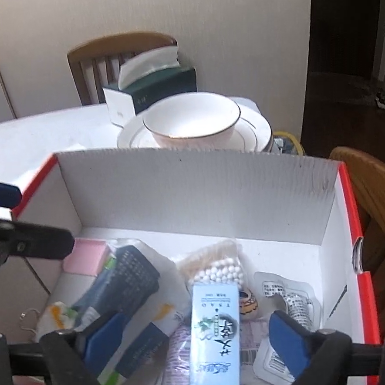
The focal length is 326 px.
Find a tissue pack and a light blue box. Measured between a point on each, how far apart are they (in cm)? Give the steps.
Tissue pack: at (121, 287), depth ≈ 19.4 cm
Light blue box: at (217, 330), depth ≈ 19.6 cm
Difference in the image plane ≈ 6.4 cm
Depth difference = 19.6 − 19.4 = 0.2 cm
Distance = √(difference in the image plane² + depth difference²) = √(6.4² + 0.2²) = 6.4 cm
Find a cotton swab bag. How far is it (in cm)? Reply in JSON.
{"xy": [219, 268], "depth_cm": 25.8}
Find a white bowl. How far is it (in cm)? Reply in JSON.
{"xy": [191, 119], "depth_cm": 40.0}
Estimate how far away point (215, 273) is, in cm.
25.4
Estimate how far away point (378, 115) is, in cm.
202.3
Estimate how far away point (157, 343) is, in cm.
23.0
